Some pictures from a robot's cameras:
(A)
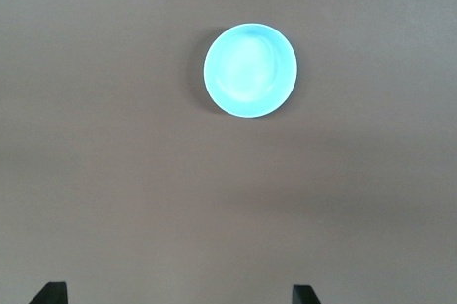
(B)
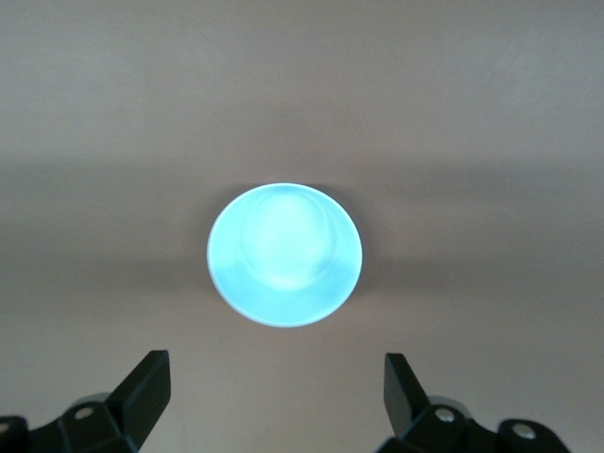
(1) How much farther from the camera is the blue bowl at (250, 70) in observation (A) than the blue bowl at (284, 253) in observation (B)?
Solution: 20.1 centimetres
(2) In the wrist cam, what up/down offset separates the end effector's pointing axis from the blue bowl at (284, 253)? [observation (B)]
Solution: 1.8 centimetres up
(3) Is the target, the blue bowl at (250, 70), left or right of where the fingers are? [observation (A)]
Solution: Right
